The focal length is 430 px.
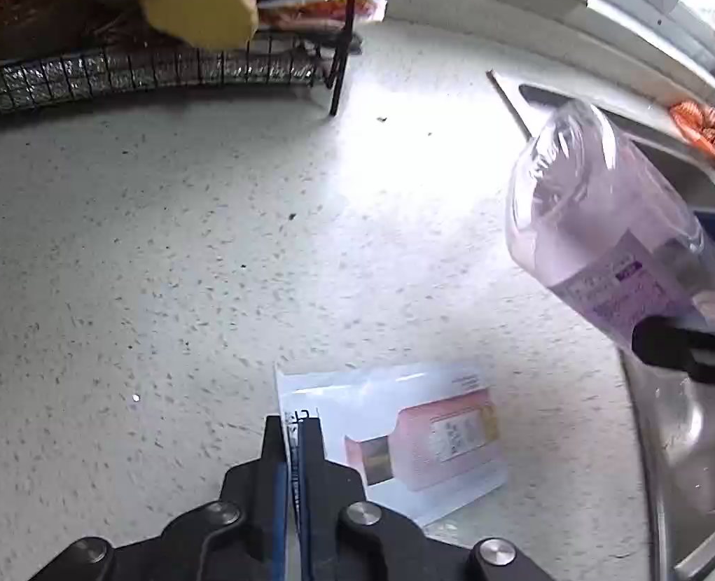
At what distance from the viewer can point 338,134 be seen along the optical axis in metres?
0.23

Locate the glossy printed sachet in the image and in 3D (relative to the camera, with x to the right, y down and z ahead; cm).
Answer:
(414, 432), at (2.3, 5.5, 16.1)

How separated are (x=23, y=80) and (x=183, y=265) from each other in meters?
0.14

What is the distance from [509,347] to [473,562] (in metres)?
0.14

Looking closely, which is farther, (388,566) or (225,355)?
(225,355)

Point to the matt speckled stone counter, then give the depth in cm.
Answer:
(115, 281), 16.3 cm

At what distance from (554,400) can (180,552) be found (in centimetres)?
18.4

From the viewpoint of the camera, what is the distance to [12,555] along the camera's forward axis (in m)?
0.10

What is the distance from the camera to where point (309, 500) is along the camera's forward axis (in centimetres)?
8.3

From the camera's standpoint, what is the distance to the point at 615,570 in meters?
0.16

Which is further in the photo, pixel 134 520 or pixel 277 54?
pixel 277 54

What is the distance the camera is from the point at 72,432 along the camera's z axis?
0.13m

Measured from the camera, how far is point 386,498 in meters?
0.15

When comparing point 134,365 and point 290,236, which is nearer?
point 134,365

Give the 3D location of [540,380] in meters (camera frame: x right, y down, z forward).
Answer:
(0.091, 0.042, 0.194)

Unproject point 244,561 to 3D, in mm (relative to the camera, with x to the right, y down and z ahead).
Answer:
(-19, 49, 64)

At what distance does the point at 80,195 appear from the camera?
0.18m

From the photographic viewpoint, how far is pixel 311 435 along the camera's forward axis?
0.11 meters

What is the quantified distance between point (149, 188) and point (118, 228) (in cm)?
2.7
